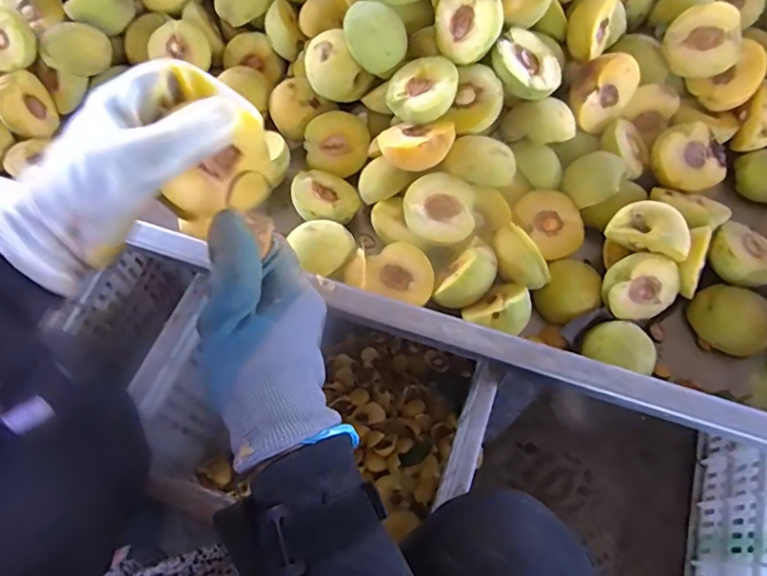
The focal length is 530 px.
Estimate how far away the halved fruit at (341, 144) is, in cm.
49.2
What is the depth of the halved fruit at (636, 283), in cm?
42.5
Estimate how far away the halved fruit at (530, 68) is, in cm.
43.6
